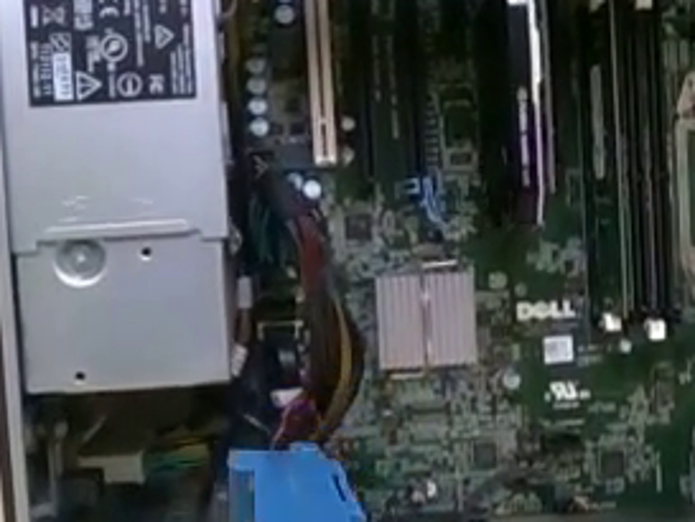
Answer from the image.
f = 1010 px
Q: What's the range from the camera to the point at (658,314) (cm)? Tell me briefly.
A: 47.1 cm, roughly.
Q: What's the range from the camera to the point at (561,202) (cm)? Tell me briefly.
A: 47.5 cm, roughly.
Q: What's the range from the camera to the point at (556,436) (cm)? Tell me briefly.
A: 46.9 cm, roughly.
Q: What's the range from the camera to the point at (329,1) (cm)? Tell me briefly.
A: 46.1 cm, roughly.
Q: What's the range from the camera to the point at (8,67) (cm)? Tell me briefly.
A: 30.4 cm, roughly.
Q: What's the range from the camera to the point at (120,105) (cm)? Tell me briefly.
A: 30.8 cm, roughly.
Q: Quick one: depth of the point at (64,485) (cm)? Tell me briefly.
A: Close to 33.0 cm.
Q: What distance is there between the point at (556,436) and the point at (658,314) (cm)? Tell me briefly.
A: Around 7.1 cm, point to point.
